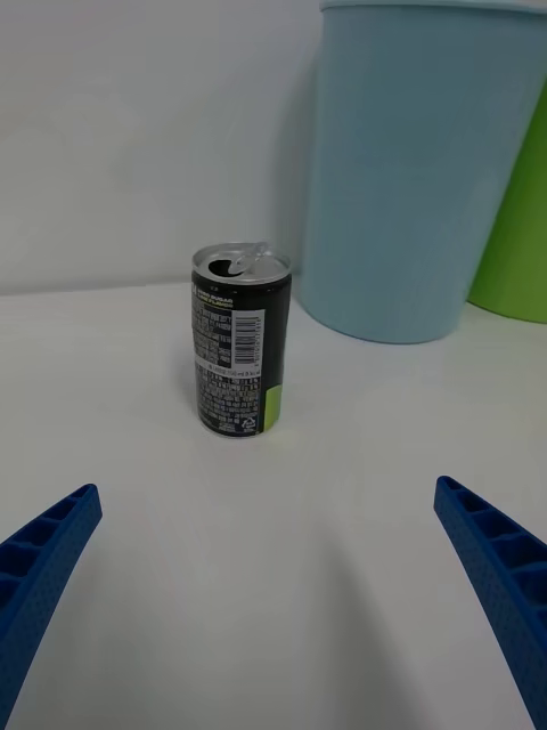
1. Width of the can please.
Approx. 4.9 cm.
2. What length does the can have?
Approx. 11.3 cm.
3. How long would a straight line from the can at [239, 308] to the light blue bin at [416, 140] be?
Approx. 17.2 cm.
